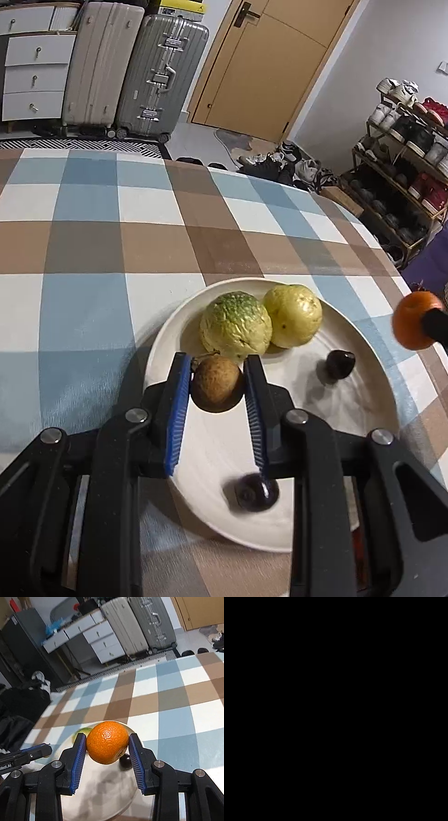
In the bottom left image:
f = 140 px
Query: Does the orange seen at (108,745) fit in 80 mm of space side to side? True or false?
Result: true
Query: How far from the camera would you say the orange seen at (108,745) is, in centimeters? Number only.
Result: 11.2
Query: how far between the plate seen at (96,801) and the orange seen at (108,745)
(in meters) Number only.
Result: 0.135
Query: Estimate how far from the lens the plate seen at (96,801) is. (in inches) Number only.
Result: 7.0
